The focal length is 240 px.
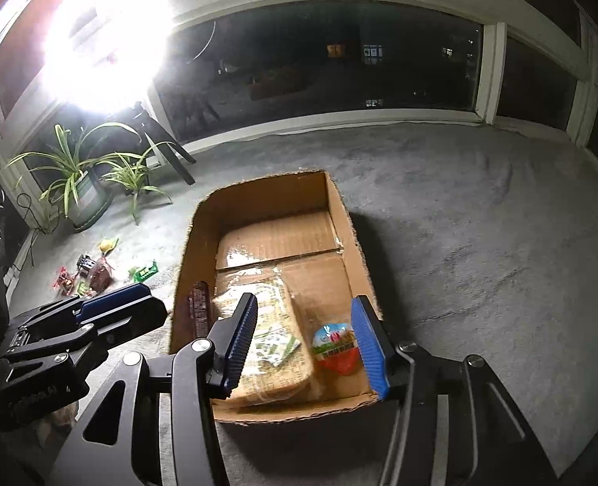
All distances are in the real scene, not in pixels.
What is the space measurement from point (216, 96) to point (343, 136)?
1.009ft

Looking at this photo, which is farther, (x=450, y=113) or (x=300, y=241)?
(x=450, y=113)

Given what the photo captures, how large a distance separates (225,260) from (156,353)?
0.491 feet

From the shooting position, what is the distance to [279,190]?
307 mm

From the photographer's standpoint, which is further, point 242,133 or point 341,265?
point 242,133

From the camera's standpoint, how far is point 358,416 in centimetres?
16.8

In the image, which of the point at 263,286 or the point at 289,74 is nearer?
the point at 263,286

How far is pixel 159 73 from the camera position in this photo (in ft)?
1.250

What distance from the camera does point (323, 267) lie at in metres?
0.270

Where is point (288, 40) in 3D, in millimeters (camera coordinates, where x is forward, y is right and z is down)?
(373, -25, -425)

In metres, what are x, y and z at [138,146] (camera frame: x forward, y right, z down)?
(0.408, -0.349, -0.208)

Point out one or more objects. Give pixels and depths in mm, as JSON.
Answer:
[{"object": "small green-white packet", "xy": [277, 343], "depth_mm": 187}, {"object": "large tan cracker pack", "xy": [277, 367], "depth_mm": 174}, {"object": "brown chocolate bar", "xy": [199, 304], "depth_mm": 202}, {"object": "open cardboard box", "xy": [262, 195], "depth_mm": 310}, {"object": "egg-shaped snack", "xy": [334, 347], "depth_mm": 187}]

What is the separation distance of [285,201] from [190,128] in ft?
1.284

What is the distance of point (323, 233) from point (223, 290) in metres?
0.139

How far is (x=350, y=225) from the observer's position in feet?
0.740

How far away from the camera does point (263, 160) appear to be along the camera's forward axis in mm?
445

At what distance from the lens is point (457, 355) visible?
18.2 cm

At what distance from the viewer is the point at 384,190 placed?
345mm
